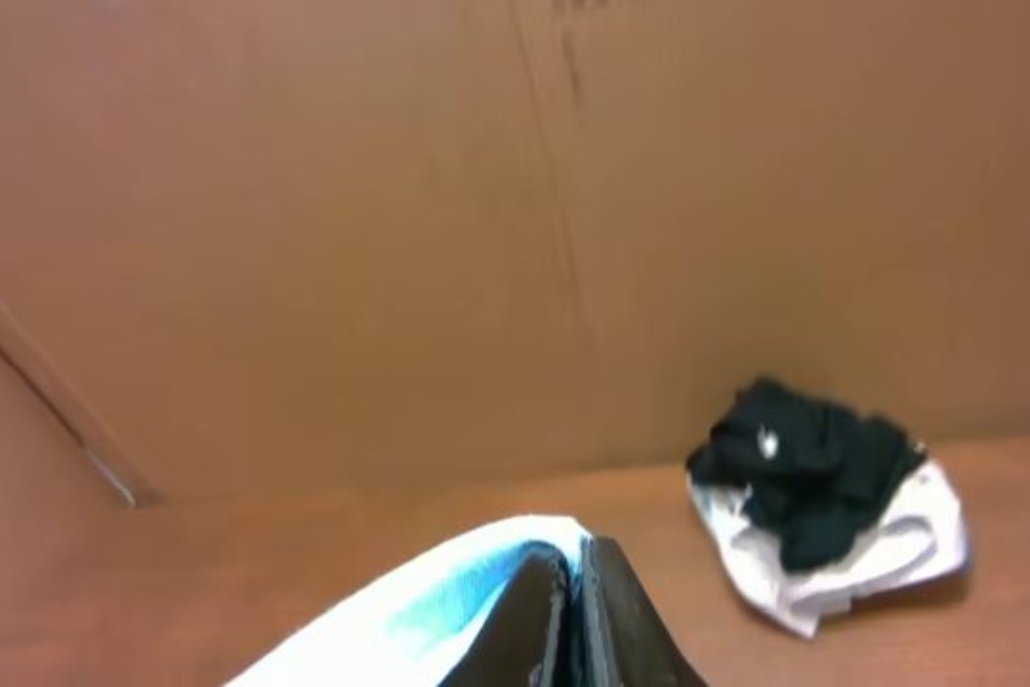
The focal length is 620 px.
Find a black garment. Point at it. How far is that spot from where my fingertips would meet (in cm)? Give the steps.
Where the fingertips would meet: at (570, 568), depth ≈ 9.5 cm
Black garment: at (821, 460), depth ≈ 67.2 cm
Forward = object depth − fingertip depth = 67.2 − 9.5 = 57.7 cm
Right of the fingertips ≈ 27.1 cm
Down from the fingertips ≈ 9.6 cm
Straight-line distance = √(forward² + right² + down²) = √(57.7² + 27.1² + 9.6²) = 64.5 cm
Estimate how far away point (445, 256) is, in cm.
78.2
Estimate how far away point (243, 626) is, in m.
0.824
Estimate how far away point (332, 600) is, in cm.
83.7
